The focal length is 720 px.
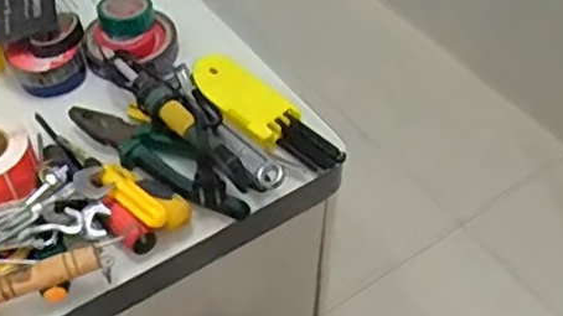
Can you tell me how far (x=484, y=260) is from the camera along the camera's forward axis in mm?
1062

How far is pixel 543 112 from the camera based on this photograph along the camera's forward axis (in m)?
1.345

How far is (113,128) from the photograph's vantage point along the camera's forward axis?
2.091 ft

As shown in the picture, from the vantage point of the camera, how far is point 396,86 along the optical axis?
1477 mm

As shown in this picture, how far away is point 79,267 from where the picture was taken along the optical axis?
0.510 meters

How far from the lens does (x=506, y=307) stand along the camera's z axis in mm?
1038

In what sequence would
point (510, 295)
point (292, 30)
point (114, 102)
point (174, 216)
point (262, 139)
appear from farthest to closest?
point (292, 30), point (510, 295), point (114, 102), point (262, 139), point (174, 216)

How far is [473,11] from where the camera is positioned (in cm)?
128.2

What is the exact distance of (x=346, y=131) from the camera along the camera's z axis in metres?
1.650

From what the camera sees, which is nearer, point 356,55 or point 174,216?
point 174,216

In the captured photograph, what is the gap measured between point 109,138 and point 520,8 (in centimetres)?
79.4

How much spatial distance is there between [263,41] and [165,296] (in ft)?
3.562

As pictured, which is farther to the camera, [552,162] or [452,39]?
[452,39]

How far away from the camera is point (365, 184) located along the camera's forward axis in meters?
1.639

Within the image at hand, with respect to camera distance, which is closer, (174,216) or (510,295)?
(174,216)

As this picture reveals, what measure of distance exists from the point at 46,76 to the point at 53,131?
0.171 ft

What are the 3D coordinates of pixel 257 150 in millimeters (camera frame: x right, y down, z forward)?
(-20, -6, 602)

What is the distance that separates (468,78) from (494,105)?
7.1 centimetres

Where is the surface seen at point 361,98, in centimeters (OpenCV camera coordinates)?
(17.1, -12.7, 155.1)

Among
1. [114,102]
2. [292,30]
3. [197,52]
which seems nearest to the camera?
[114,102]

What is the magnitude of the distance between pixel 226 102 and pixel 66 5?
0.811 feet

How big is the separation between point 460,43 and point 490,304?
1.954 feet

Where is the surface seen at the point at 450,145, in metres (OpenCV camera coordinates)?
(0.339, -0.025, 1.450)
